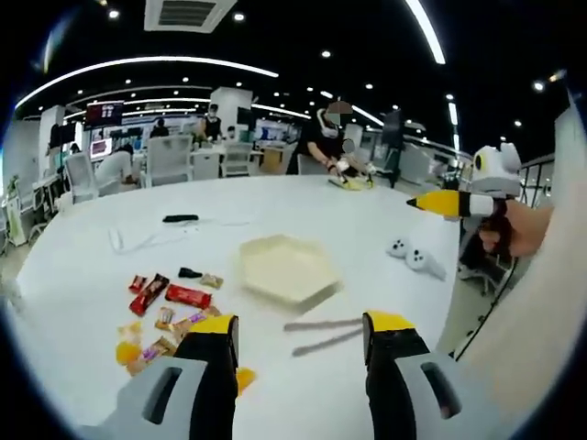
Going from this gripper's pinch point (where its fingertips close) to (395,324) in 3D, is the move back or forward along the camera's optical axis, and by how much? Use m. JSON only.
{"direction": "back", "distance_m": 0.041}

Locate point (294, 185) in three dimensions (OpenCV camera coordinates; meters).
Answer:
(-0.013, -0.226, 1.110)

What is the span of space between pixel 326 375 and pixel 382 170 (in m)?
1.929

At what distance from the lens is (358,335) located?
262mm

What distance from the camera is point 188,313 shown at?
0.251 m

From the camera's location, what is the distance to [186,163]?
167.7cm

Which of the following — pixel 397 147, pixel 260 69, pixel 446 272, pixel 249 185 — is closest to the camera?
pixel 446 272

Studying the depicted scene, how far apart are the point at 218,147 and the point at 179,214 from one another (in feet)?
9.919

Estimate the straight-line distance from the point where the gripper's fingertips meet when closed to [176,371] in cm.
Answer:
8.9

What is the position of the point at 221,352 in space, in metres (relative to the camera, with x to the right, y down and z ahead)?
(-0.033, 0.056, 0.068)

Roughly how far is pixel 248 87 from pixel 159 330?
604.0 centimetres

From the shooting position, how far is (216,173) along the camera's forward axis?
2644 mm

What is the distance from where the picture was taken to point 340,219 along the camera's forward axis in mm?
717

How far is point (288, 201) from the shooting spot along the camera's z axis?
0.828 metres

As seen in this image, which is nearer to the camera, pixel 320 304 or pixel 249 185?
pixel 320 304

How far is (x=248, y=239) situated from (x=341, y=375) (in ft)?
1.262

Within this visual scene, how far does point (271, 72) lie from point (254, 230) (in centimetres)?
442.6

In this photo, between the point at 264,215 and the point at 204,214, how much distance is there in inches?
8.07

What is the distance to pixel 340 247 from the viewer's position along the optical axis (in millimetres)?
520

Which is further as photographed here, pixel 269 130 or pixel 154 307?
pixel 269 130

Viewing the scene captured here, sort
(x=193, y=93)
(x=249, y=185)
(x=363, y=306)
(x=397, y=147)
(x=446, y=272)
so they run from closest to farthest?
(x=363, y=306)
(x=446, y=272)
(x=249, y=185)
(x=397, y=147)
(x=193, y=93)

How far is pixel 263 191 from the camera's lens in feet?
3.040

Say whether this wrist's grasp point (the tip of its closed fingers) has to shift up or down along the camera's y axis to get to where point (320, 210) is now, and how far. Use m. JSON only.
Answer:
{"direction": "up", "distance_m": 0.108}

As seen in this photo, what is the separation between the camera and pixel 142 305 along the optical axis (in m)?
0.221

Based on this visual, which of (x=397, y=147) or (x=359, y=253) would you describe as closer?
(x=359, y=253)

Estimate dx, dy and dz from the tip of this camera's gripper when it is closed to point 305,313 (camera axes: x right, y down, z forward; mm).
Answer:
(17, 98, 174)

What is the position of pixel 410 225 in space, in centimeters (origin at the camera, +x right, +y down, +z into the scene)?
(51.9, 0.2, 78.5)
